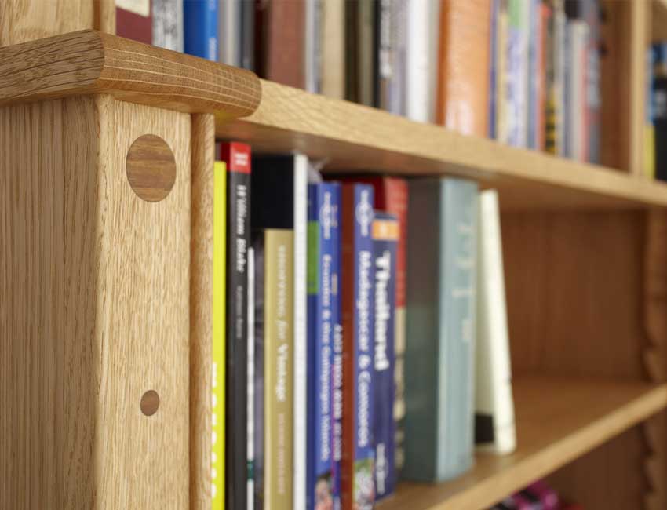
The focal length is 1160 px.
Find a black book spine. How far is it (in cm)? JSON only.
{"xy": [237, 337], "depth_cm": 61.4}
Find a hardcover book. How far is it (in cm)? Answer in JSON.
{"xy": [218, 335], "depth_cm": 60.6}
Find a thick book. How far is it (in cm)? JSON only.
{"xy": [439, 329], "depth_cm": 80.3}
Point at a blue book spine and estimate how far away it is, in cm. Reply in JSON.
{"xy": [384, 351], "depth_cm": 75.6}
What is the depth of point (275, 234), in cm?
65.2
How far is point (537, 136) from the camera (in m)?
0.98
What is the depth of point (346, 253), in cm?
71.0
